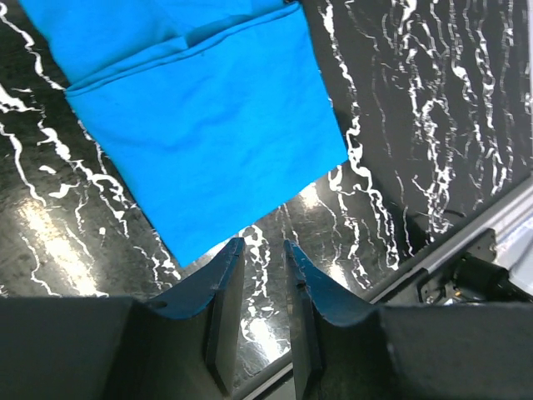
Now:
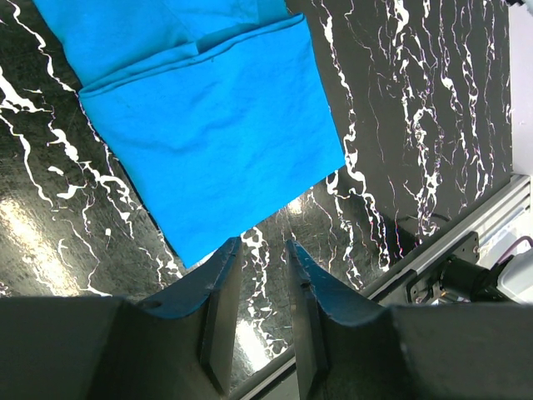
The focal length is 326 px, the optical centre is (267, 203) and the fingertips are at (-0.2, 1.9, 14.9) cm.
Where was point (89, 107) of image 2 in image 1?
[76, 105]
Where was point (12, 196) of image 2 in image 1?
[4, 195]
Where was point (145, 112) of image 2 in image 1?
[133, 108]
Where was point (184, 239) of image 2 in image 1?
[179, 238]
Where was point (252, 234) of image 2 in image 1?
[251, 232]
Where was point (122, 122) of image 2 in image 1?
[110, 119]
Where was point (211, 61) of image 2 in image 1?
[202, 55]
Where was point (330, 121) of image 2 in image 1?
[331, 114]
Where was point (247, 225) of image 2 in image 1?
[245, 223]
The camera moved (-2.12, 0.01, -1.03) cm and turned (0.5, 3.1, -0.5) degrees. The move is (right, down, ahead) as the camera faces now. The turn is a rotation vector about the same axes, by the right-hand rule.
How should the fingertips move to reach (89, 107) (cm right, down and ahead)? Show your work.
Match in image 1: (76, 105)
Lens distortion: small
With the camera's turn undone = (76, 105) rotated by (-0.5, -3.1, 0.5) degrees = (53, 103)
Shift in x = 53 − 89 = -36 px
Pixels from centre = 53 − 267 = -214 px
Depth = (focal length × move right − pixels from centre × move ahead) ÷ shift = (326 × (-2.12) − (-214) × (-1.03)) ÷ (-36) = (-691.12 − 220.42) ÷ (-36) = -911.54 ÷ (-36) = 25.3 cm
Right of the camera ≈ -14.0 cm
Down from the camera ≈ -7.5 cm
Offset = (right, down, depth) − fingertips = (-14.0, -7.5, 25.3) − (-0.2, 1.9, 14.9) = (-13.8, -9.4, 10.4) cm
Would the fingertips close on that exact spot? no
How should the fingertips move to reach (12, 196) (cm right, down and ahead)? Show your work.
Match in image 1: (4, 195)
Lens distortion: small
With the camera's turn undone = (4, 195) rotated by (-0.5, -3.1, 0.5) degrees = (-26, 195)
Shift in x = -26 − 12 = -38 px
Pixels from centre = -26 − 267 = -293 px
Depth = (focal length × move right − pixels from centre × move ahead) ÷ shift = (326 × (-2.12) − (-293) × (-1.03)) ÷ (-38) = (-691.12 − 301.79) ÷ (-38) = -992.91 ÷ (-38) = 26.1 cm
Right of the camera ≈ -20.7 cm
Down from the camera ≈ -0.6 cm
Offset = (right, down, depth) − fingertips = (-20.7, -0.6, 26.1) − (-0.2, 1.9, 14.9) = (-20.5, -2.5, 11.2) cm
Would the fingertips close on that exact spot? no
